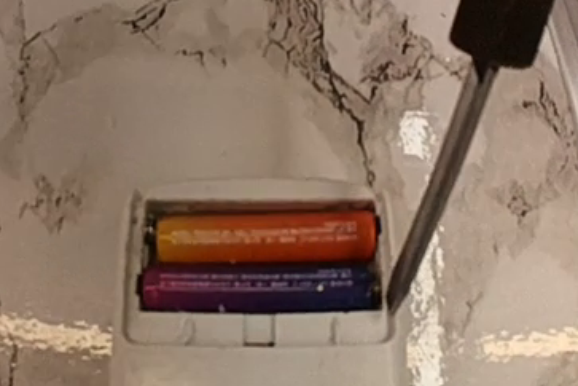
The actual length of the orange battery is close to 4.2cm.
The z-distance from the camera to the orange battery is 10.0cm.
